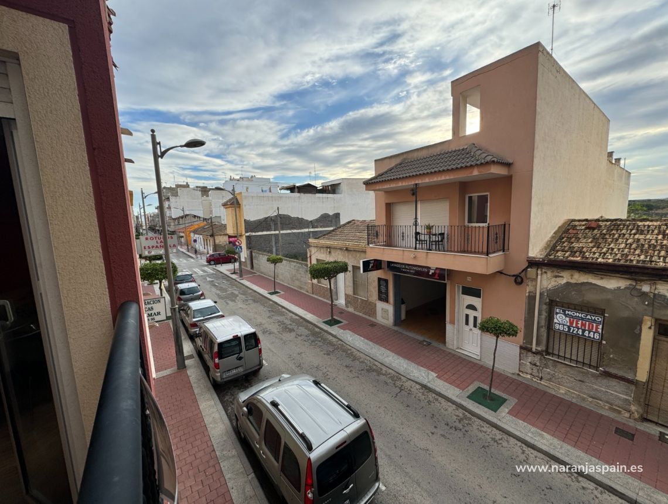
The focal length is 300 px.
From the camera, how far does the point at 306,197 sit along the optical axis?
34.3 metres

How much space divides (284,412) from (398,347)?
275 inches

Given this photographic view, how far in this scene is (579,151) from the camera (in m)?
11.0

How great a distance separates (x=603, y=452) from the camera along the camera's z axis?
6539 mm

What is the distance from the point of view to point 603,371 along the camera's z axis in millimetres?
7754

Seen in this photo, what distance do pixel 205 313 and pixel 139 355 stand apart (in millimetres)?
11998

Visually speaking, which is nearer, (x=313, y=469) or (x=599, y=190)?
(x=313, y=469)

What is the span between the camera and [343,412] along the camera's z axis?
5.34 m

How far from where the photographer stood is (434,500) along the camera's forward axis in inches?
218

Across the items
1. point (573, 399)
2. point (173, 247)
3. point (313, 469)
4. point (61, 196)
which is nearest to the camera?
point (61, 196)

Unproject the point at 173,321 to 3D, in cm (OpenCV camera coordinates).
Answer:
(-522, 226, 988)

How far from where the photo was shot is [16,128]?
182 centimetres

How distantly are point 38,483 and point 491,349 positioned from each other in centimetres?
1089

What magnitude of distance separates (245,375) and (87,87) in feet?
29.5

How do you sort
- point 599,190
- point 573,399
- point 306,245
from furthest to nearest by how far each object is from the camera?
point 306,245 > point 599,190 > point 573,399

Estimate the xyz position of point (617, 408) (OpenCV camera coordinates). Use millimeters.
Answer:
(7125, 3942, 7625)

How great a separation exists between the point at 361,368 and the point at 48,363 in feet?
30.0

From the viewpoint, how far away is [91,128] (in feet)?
6.76

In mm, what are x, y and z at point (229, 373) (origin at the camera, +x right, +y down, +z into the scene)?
(-3040, 3517, 8812)

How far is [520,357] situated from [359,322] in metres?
6.65

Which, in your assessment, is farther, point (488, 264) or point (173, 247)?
point (173, 247)

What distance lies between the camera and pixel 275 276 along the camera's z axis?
20.5 meters

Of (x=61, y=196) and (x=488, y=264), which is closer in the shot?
(x=61, y=196)
